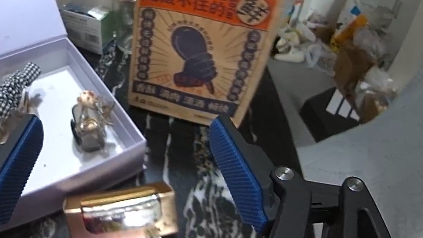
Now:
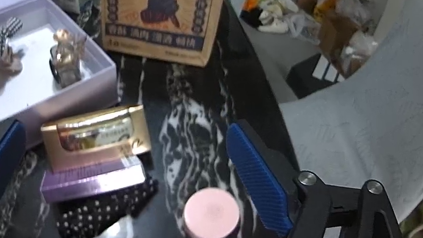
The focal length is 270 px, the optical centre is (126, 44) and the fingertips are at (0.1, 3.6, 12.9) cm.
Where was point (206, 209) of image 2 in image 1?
out of view
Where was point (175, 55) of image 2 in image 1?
[205, 119]
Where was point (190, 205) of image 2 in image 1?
out of view
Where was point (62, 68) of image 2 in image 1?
[85, 132]
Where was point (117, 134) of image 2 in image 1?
[145, 218]
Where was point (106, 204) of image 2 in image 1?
out of view
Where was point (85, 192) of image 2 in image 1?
out of view
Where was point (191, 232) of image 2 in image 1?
out of view
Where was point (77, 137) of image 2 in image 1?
[102, 220]
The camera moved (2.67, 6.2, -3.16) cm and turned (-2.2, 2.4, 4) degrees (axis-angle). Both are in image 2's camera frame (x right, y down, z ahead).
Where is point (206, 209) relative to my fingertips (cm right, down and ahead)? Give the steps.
Match in image 1: out of view, so can't triangulate
Estimated depth: about 19.4 cm
Right of the camera: about 6.8 cm
Down from the camera: about 14.3 cm
From the fingertips = (right, down, depth) - fingertips = (6.8, 14.3, 19.4) - (0.1, 3.6, 12.9) = (6.7, 10.7, 6.5) cm
Would the fingertips close on that exact spot? no
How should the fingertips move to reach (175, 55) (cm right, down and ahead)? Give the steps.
Match in image 1: (205, 119)
Lens distortion: too large to triangulate
Estimated depth: about 37.1 cm
Right of the camera = (x - centre x) * depth / focal length = (175 - 126) * 37.1 / 270 = 6.7 cm
Down from the camera = (y - centre y) * depth / focal length = (55 - 44) * 37.1 / 270 = 1.5 cm
From the fingertips = (right, down, depth) - fingertips = (6.7, 1.5, 37.1) - (0.1, 3.6, 12.9) = (6.6, -2.1, 24.2) cm
Would the fingertips close on that exact spot? no
